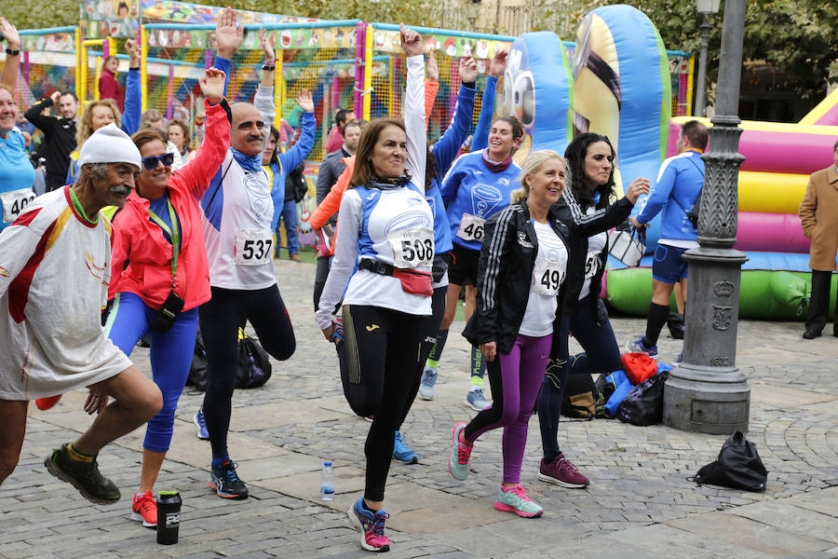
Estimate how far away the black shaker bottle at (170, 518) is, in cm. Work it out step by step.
Endpoints: (169, 490), (168, 545)
Real size ≈ 23.5 cm
Size in pixels = √((169 - 168)² + (545 - 490)²) = 55 px
Focal length ≈ 1920 px
Depth = focal length · real size / size in pixels = 1920 · 23.5 / 55 = 820.4 cm
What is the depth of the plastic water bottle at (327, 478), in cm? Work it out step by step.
Endpoints: (328, 461), (326, 501)
Real size ≈ 20.5 cm
Size in pixels = √((328 - 326)² + (501 - 461)²) = 40 px
Depth = focal length · real size / size in pixels = 1920 · 20.5 / 40 = 984.0 cm
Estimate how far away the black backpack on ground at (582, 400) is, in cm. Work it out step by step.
Endpoints: (581, 374), (581, 420)
Real size ≈ 32.2 cm
Size in pixels = 420 - 374 = 46 px
Depth = focal length · real size / size in pixels = 1920 · 32.2 / 46 = 1344.0 cm
